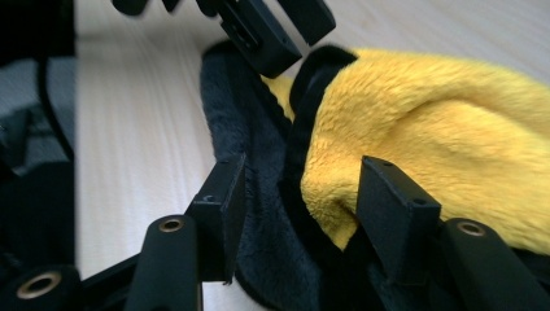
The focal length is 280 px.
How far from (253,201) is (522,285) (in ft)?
0.30

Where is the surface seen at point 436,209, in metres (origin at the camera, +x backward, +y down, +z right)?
(-0.061, 0.012, 0.036)

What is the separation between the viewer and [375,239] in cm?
7.7

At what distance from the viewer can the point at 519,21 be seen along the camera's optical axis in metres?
0.24

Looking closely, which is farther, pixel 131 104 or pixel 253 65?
pixel 131 104

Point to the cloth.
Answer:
(442,148)

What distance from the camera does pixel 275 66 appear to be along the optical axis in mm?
140

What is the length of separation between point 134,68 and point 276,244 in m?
0.19

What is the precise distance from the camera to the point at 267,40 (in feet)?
0.43

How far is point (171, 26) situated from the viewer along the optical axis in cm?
25.6

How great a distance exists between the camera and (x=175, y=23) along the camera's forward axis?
258 millimetres

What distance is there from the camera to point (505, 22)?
0.24m

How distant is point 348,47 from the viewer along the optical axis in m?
0.23

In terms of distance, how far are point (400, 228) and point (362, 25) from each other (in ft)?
0.75

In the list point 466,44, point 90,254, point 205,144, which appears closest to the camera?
point 90,254

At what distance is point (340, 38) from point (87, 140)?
0.670ft

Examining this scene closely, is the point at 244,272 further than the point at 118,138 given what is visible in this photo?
No

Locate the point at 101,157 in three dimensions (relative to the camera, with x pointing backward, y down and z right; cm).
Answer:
(-16.9, 0.1, -10.4)
